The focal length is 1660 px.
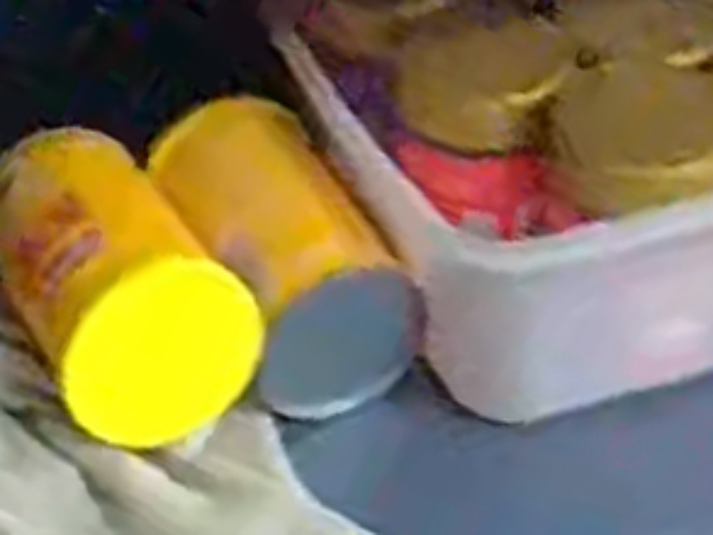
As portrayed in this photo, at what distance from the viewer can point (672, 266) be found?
563 millimetres

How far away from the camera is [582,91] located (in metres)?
0.605

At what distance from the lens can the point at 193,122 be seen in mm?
645

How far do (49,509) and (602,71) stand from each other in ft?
0.823

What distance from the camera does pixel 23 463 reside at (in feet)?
1.810

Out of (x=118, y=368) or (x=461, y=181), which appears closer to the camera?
(x=118, y=368)

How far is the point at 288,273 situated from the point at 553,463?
0.131 metres

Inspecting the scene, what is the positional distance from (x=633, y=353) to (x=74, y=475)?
0.200 metres

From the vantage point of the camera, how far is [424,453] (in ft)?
2.068

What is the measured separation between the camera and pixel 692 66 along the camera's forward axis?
0.606 m

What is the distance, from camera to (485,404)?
594 millimetres

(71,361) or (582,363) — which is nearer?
(71,361)

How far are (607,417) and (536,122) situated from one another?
0.380 ft

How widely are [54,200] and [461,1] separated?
0.172 metres

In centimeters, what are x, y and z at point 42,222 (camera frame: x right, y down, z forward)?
(-11.0, -1.6, 58.1)

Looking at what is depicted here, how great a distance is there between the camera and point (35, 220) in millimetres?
584

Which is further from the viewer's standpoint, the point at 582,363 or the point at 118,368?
the point at 582,363

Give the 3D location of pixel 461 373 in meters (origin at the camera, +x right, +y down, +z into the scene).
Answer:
(0.037, 0.037, 0.590)

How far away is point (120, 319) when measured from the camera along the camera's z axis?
53.2 cm

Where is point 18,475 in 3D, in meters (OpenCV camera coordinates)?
(-0.112, 0.069, 0.546)
